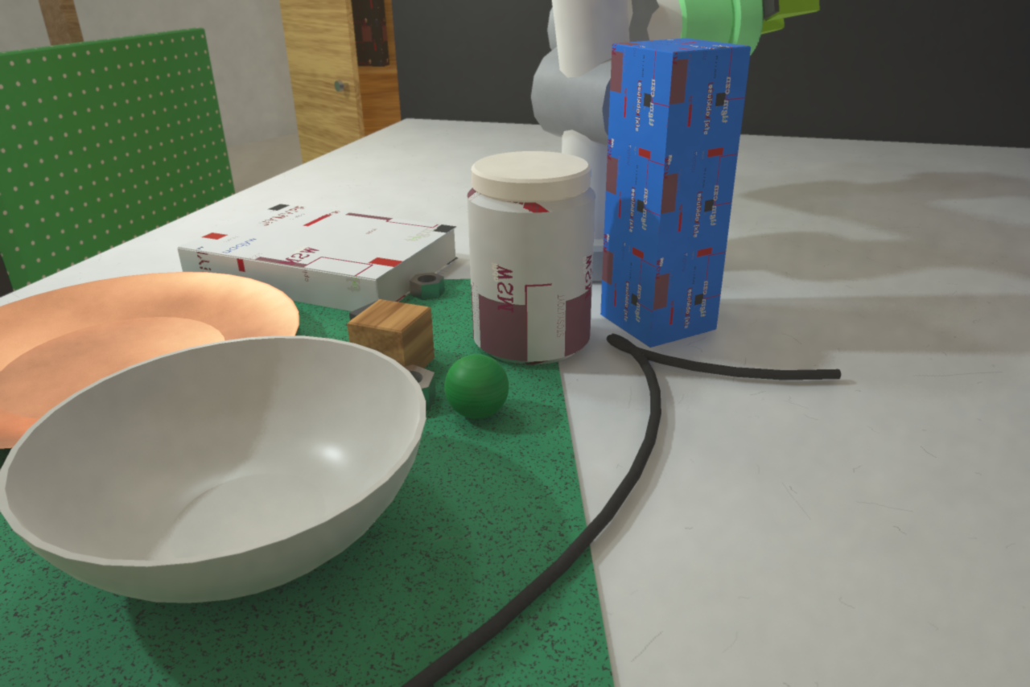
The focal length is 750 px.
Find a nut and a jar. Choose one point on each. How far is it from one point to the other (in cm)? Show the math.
Nut: pixel (427, 285), depth ≈ 62.7 cm
Jar: pixel (531, 255), depth ≈ 48.5 cm
Difference across the image ≈ 8.4 cm
Depth difference = 62.7 − 48.5 = 14.2 cm
Straight-line distance = √(difference across the image² + depth difference²) = √(8.4² + 14.2²) = 16.5 cm
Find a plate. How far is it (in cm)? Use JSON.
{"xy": [121, 332], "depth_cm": 57.4}
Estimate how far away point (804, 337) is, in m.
0.57
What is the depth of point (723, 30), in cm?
74.5
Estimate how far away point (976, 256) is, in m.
0.71
